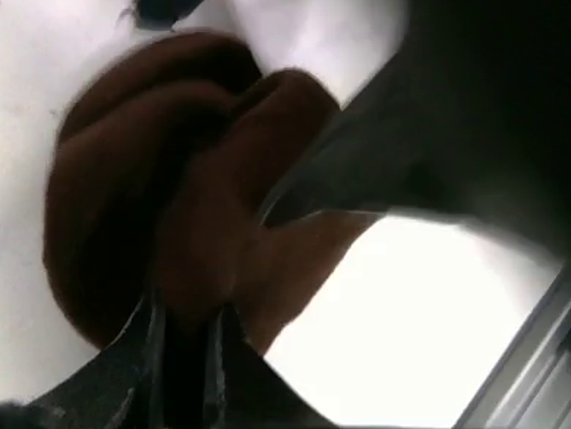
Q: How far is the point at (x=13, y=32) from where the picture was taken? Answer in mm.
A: 141 mm
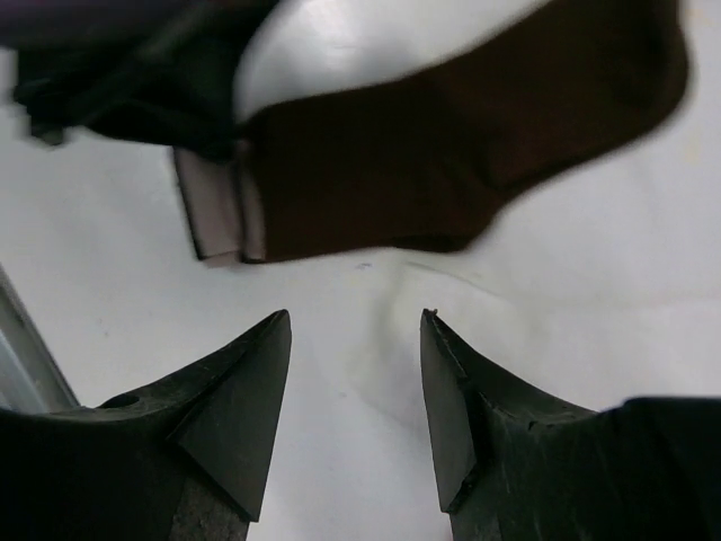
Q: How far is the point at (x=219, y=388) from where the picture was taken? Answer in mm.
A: 84 mm
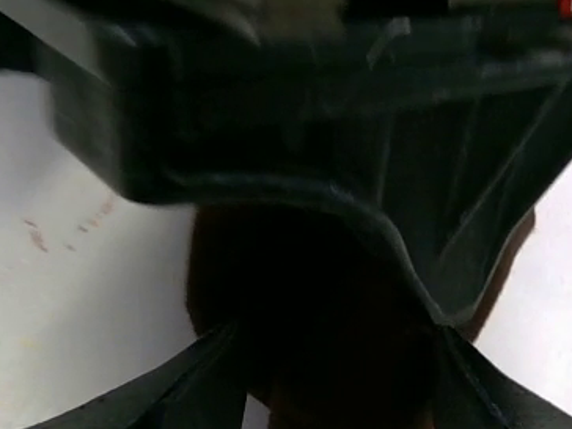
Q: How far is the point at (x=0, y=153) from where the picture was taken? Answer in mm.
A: 163 mm
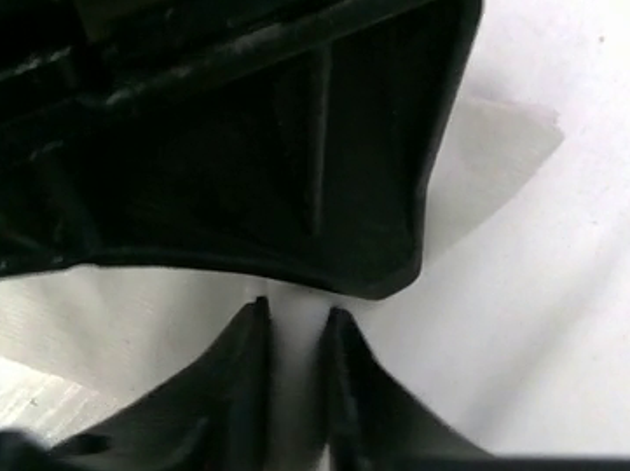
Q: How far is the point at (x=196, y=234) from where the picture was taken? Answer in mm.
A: 107 mm
